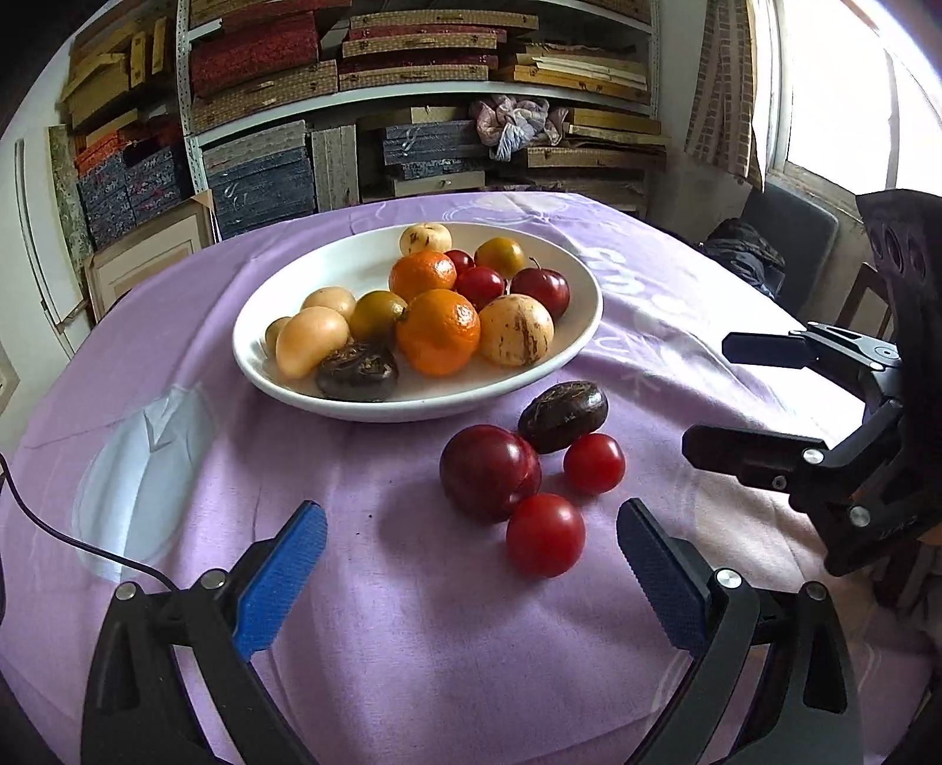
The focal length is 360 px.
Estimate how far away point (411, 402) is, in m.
0.153
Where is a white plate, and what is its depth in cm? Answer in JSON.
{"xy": [358, 264], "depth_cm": 30.8}
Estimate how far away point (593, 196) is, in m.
1.278
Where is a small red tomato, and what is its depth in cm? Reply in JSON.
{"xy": [544, 529], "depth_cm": 12.0}
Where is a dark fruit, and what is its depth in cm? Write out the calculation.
Position in the image: (570, 410)
Endpoints: (547, 389), (576, 438)
Apparent size = √((576 − 547)² + (438 − 389)²) = 57 px
Physical size ≈ 2.6 cm
Distance from the camera = focal length × physical size / apparent size = 360 × 2.6 / 57 = 16.4 cm
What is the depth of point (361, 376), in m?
0.174
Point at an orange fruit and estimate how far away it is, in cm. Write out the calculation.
Position in the image: (440, 328)
Endpoints: (417, 370), (461, 295)
Apparent size = √((461 − 417)² + (370 − 295)²) = 87 px
Physical size ≈ 4.6 cm
Distance from the camera = focal length × physical size / apparent size = 360 × 4.6 / 87 = 19.0 cm
